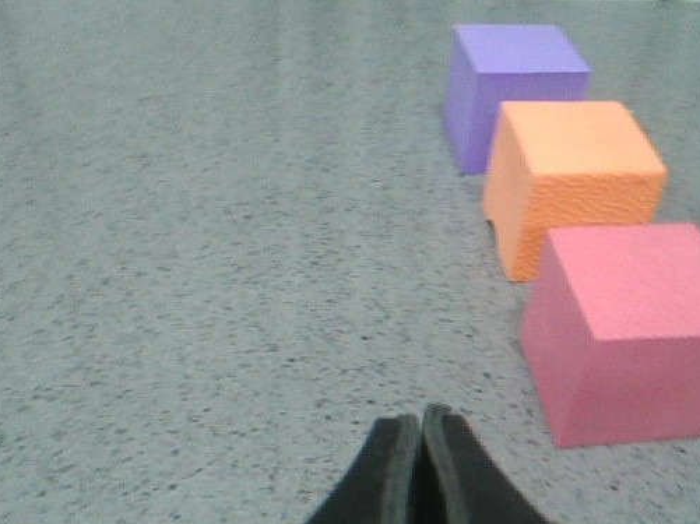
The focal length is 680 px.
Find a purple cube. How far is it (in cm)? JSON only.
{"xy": [502, 62], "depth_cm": 35.4}
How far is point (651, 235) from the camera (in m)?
0.253
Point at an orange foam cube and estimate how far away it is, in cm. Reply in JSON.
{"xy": [573, 162], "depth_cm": 28.6}
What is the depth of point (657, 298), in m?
0.227
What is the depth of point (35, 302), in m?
0.288
